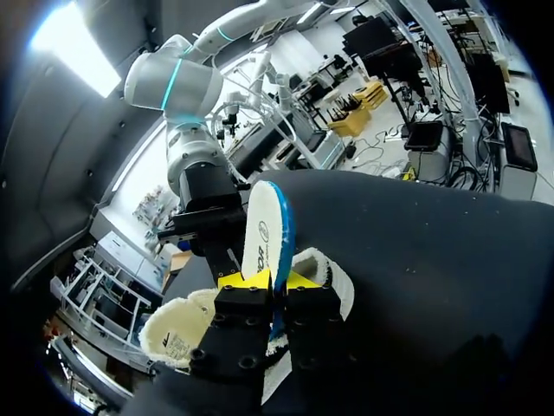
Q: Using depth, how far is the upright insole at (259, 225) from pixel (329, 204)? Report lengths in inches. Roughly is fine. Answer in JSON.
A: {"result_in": 7}
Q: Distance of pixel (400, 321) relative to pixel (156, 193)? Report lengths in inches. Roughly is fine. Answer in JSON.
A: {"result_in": 199}
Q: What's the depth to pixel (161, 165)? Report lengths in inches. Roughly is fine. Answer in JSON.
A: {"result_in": 153}
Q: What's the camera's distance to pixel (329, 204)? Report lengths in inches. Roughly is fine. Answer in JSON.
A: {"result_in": 10}
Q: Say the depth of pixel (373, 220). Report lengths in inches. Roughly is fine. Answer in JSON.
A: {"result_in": 7}
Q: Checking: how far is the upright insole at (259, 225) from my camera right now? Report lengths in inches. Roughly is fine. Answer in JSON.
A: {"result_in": 5}
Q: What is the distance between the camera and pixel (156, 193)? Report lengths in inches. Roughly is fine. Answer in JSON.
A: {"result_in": 155}
